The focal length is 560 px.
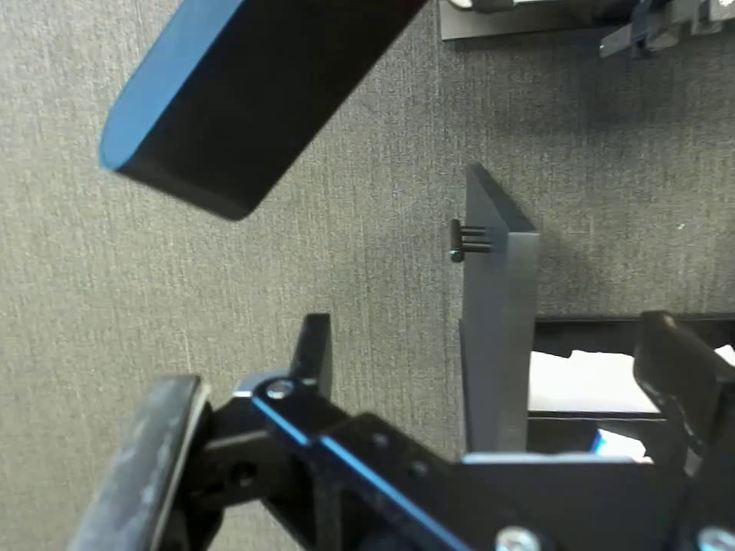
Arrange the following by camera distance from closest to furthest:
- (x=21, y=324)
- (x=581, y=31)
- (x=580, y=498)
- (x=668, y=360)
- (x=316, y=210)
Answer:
(x=580, y=498) → (x=668, y=360) → (x=581, y=31) → (x=316, y=210) → (x=21, y=324)

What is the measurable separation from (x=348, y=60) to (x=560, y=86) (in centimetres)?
106.2

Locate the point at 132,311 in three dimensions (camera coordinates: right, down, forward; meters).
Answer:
(-0.560, 0.087, 1.360)

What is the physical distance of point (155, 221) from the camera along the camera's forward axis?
1.290 meters

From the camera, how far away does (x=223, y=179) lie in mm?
131

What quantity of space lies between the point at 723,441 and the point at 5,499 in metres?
1.894

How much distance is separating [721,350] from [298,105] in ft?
3.614

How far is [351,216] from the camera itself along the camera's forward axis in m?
1.210

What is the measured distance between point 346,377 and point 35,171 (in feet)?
2.780

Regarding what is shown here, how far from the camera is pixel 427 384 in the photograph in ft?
4.207

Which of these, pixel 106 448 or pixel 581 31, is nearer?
pixel 581 31

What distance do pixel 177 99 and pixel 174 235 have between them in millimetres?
1243

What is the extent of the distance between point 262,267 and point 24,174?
0.585 m

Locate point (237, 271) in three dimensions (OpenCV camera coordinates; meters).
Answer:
(-0.295, -0.010, 1.292)

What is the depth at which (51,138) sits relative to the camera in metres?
1.274

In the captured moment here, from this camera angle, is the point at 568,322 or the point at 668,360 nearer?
the point at 668,360

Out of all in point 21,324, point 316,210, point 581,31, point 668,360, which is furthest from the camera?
point 21,324

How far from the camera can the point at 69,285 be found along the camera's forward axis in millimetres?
1366

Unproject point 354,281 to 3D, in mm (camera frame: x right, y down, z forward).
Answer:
(-29, 13, 1250)

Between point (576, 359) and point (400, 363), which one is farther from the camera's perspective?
point (400, 363)

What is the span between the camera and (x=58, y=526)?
1558 mm

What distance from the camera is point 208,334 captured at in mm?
1345

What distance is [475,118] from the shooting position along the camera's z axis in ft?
3.645
